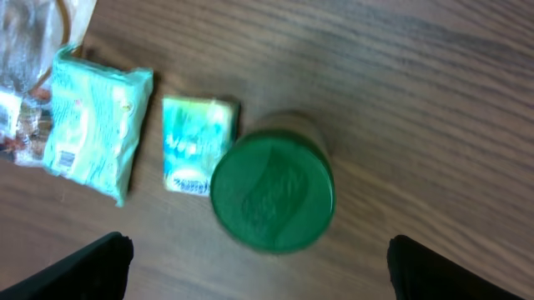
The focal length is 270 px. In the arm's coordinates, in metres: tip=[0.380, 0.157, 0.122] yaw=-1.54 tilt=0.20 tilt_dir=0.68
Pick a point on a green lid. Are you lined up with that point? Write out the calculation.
Green lid: at (273, 198)
Where the gripper would land: (275, 194)
Error right in the picture ≈ -0.001 m
Error up in the picture ≈ -0.002 m
Picture right, in the arm's axes = (cos(yaw), sin(yaw)) = (cos(-1.54), sin(-1.54)) = (0.031, -1.000)
Picture up, in the arm's axes = (-sin(yaw), cos(yaw)) = (1.000, 0.031)
Move = error right · picture right + error up · picture up = -0.001 · (0.031, -1.000) + (-0.002) · (1.000, 0.031) = (-0.002, 0.001) m
Target = tip + move = (0.380, 0.157) + (-0.002, 0.001) = (0.378, 0.158) m
Length of the move = √((-0.002)² + 0.001²) = 0.002 m
Lined up (within 0.02 m)? 0.002 < 0.02, so yes
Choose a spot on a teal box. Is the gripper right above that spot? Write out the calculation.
Teal box: at (198, 119)
Where the gripper would land: (275, 194)
Error right in the picture ≈ -0.060 m
Error up in the picture ≈ 0.028 m
Picture right, in the arm's axes = (cos(yaw), sin(yaw)) = (cos(-1.54), sin(-1.54)) = (0.031, -1.000)
Picture up, in the arm's axes = (-sin(yaw), cos(yaw)) = (1.000, 0.031)
Move = error right · picture right + error up · picture up = -0.060 · (0.031, -1.000) + 0.028 · (1.000, 0.031) = (0.026, 0.061) m
Target = tip + move = (0.380, 0.157) + (0.026, 0.061) = (0.406, 0.218) m
Length of the move = √(0.026² + 0.061²) = 0.066 m
Lined up (within 0.02 m)? 0.066 ≥ 0.02, so no
